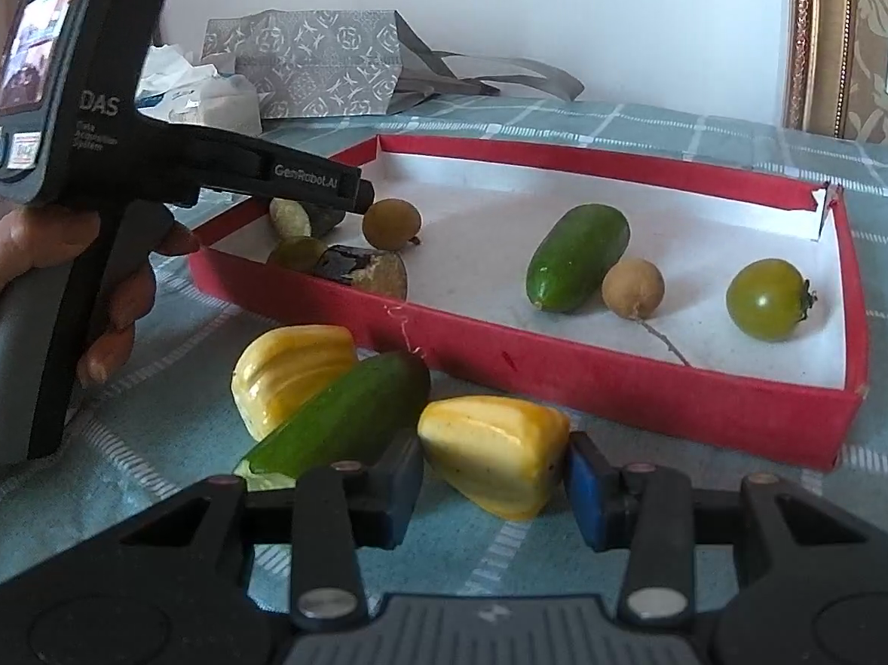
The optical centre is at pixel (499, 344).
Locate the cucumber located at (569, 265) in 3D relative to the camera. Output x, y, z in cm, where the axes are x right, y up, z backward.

(3.4, 1.7, -23.9)

